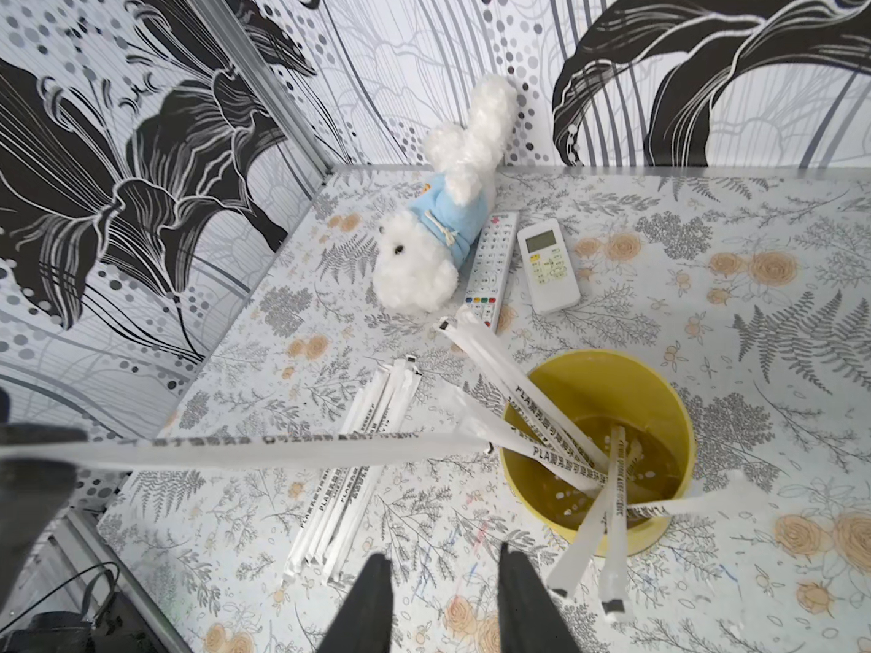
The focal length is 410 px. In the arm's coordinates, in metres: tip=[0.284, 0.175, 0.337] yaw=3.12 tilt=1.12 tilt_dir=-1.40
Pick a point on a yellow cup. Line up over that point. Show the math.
Yellow cup: at (602, 361)
Going straight down, the gripper lands at: (593, 634)
Gap right in the image ~ 0.049 m
Gap up in the image ~ 0.141 m
Image right, in the arm's axes = (cos(yaw), sin(yaw)) = (cos(3.12), sin(3.12)) = (-1.000, 0.022)
Image up, in the arm's axes = (-sin(yaw), cos(yaw)) = (-0.022, -1.000)
Move = gap right * image right + gap up * image up = 0.049 * (-1.000, 0.022) + 0.141 * (-0.022, -1.000) = (-0.052, -0.140) m
New position = tip + move = (0.284, 0.175) + (-0.052, -0.140) = (0.232, 0.035) m
Distance to move = sqrt((-0.052)**2 + (-0.140)**2) = 0.149 m
Lined up before moving (within 0.02 m)? 0.149 >= 0.02, so no
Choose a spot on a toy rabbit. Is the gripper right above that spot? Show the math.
Toy rabbit: at (422, 270)
Going straight down, the gripper lands at: (593, 634)
Gap right in the image ~ -0.122 m
Gap up in the image ~ 0.337 m
Image right, in the arm's axes = (cos(yaw), sin(yaw)) = (cos(3.12), sin(3.12)) = (-1.000, 0.022)
Image up, in the arm's axes = (-sin(yaw), cos(yaw)) = (-0.022, -1.000)
Move = gap right * image right + gap up * image up = -0.122 * (-1.000, 0.022) + 0.337 * (-0.022, -1.000) = (0.115, -0.340) m
New position = tip + move = (0.284, 0.175) + (0.115, -0.340) = (0.399, -0.165) m
Distance to move = sqrt(0.115**2 + (-0.340)**2) = 0.359 m
Lined up (within 0.02 m)? 0.359 >= 0.02, so no
